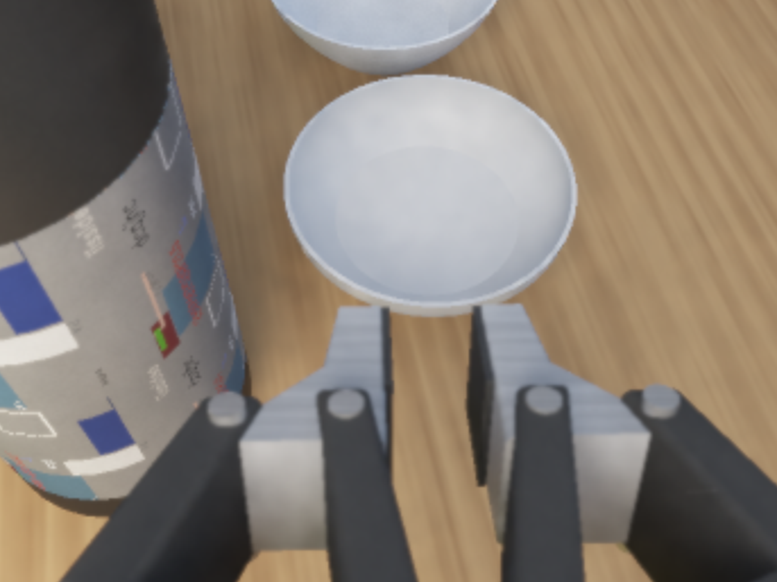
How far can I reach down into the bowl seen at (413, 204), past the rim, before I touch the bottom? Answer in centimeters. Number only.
2
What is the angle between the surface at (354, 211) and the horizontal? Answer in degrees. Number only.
0
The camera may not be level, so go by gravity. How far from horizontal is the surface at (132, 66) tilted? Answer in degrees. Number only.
90
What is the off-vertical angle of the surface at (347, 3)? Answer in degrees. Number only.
89
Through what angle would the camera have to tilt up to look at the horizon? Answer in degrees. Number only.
59
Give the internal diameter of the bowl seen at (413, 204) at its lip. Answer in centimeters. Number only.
9
